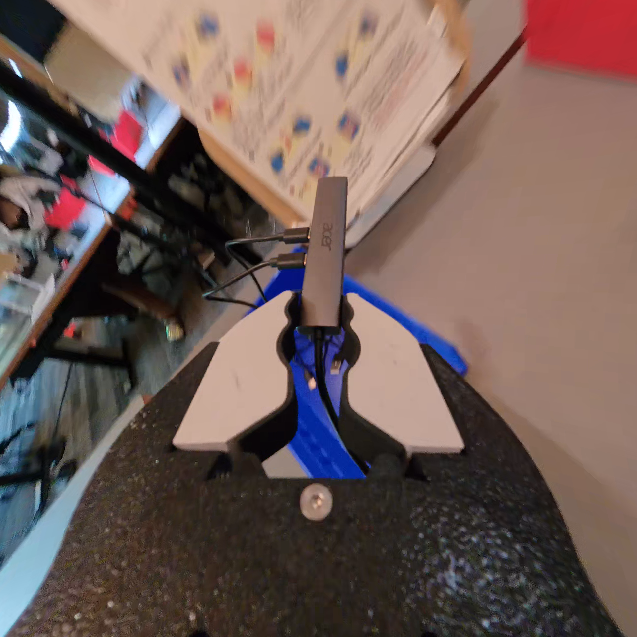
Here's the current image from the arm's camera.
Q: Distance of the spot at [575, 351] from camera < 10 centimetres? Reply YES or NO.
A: NO
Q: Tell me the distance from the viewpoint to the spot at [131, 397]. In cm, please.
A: approx. 200.6 centimetres
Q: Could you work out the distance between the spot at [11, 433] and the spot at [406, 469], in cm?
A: approx. 465.2 centimetres
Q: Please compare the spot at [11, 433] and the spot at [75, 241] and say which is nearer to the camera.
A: the spot at [75, 241]
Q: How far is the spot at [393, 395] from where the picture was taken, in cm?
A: approx. 7.4 centimetres
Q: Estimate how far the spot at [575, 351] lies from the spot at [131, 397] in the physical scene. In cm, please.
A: approx. 246.4 centimetres
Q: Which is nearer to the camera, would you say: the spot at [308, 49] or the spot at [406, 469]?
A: the spot at [406, 469]
